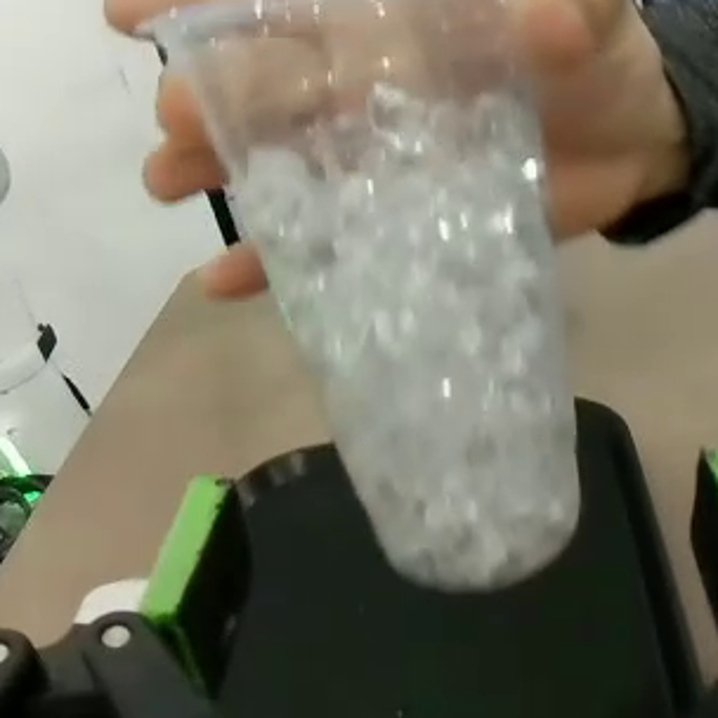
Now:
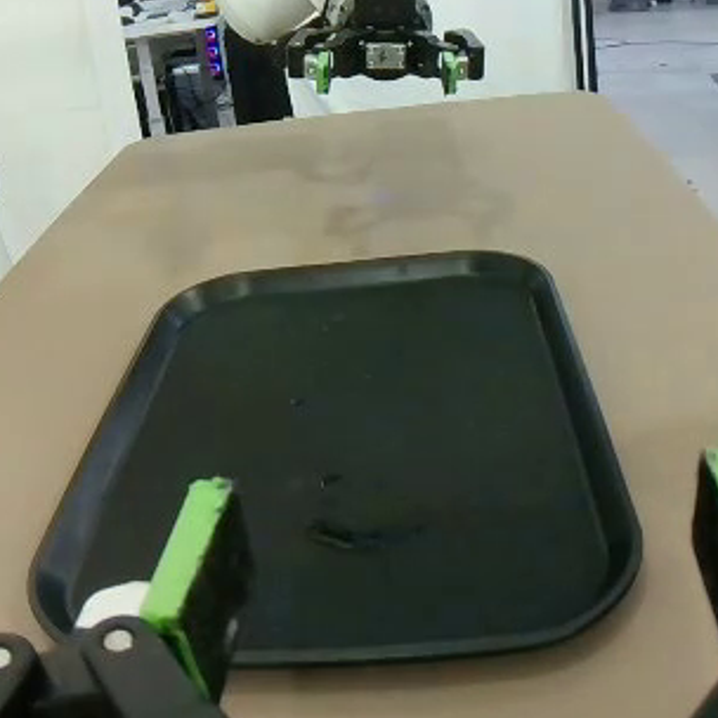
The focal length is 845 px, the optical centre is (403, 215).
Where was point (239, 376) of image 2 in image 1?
[302, 581]
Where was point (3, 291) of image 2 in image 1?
[65, 478]
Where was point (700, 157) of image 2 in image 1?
out of view
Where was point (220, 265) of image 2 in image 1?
[280, 433]
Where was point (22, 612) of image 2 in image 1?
out of view
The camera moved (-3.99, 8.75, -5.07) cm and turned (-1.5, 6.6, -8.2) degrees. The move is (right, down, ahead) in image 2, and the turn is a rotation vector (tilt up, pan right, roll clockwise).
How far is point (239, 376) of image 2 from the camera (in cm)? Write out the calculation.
In image 1: (302, 581)
Lens distortion: too large to triangulate
Depth ≈ 49.7 cm
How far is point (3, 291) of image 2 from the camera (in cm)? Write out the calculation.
In image 1: (65, 478)
Lens distortion: too large to triangulate
Depth ≈ 63.9 cm
